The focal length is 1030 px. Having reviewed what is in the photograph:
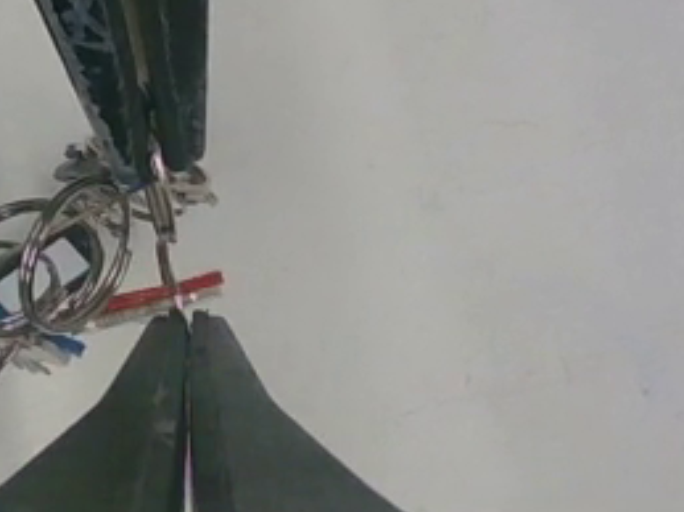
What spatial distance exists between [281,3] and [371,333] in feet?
0.400

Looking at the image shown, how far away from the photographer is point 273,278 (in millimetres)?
355

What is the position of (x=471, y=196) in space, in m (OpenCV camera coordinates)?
(0.047, -0.022, 0.394)

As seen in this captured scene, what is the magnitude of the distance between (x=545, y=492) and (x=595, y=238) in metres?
0.099

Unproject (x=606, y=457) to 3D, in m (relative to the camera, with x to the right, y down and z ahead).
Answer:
(0.098, 0.076, 0.408)

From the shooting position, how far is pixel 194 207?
0.344 meters

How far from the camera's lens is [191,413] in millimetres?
106

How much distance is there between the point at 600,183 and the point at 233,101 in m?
0.155

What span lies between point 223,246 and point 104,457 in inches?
10.17

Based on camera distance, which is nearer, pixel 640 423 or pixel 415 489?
pixel 415 489

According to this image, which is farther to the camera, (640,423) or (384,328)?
(640,423)

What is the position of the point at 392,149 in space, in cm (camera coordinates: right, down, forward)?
(1.7, -3.9, 38.2)

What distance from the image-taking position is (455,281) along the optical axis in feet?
1.270

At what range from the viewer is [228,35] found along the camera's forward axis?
0.358 meters

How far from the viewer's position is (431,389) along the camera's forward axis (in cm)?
37.8

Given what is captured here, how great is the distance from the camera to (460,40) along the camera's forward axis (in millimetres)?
400

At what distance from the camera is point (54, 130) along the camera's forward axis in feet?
1.072

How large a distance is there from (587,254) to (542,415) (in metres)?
0.065

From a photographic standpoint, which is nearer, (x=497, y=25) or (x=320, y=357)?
(x=320, y=357)

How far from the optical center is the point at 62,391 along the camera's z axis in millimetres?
319

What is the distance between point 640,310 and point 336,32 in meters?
0.162
